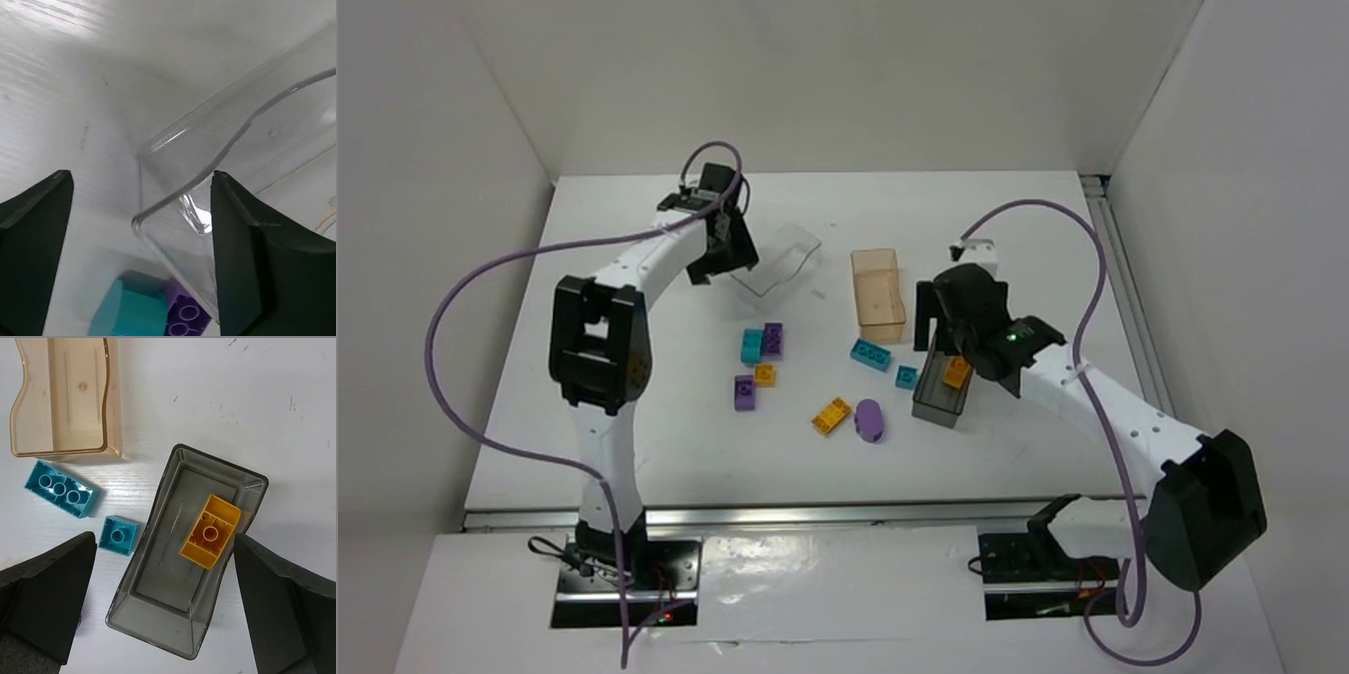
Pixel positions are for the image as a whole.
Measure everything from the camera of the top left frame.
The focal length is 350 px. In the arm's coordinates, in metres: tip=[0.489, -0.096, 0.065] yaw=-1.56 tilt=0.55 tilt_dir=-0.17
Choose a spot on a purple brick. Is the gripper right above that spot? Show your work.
Purple brick: at (184, 323)
Spot straight below the gripper: (127, 141)
Error right in the picture ≈ 0.034 m
Error up in the picture ≈ -0.118 m
Picture right, in the arm's axes = (cos(yaw), sin(yaw)) = (cos(-1.56), sin(-1.56)) = (0.011, -1.000)
Picture up, in the arm's axes = (-sin(yaw), cos(yaw)) = (1.000, 0.011)
Move = error right · picture right + error up · picture up = 0.034 · (0.011, -1.000) + (-0.118) · (1.000, 0.011) = (-0.118, -0.035) m
New position = tip + move = (0.489, -0.096) + (-0.118, -0.035) = (0.371, -0.131) m
Distance to move = √((-0.118)² + (-0.035)²) = 0.123 m
Lined up (within 0.02 m)? 0.123 ≥ 0.02, so no
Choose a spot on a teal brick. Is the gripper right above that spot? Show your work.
Teal brick: at (129, 314)
Spot straight below the gripper: (127, 141)
Error right in the picture ≈ -0.002 m
Error up in the picture ≈ -0.098 m
Picture right, in the arm's axes = (cos(yaw), sin(yaw)) = (cos(-1.56), sin(-1.56)) = (0.011, -1.000)
Picture up, in the arm's axes = (-sin(yaw), cos(yaw)) = (1.000, 0.011)
Move = error right · picture right + error up · picture up = -0.002 · (0.011, -1.000) + (-0.098) · (1.000, 0.011) = (-0.098, 0.001) m
New position = tip + move = (0.489, -0.096) + (-0.098, 0.001) = (0.391, -0.095) m
Distance to move = √((-0.098)² + 0.001²) = 0.098 m
Lined up (within 0.02 m)? 0.098 ≥ 0.02, so no
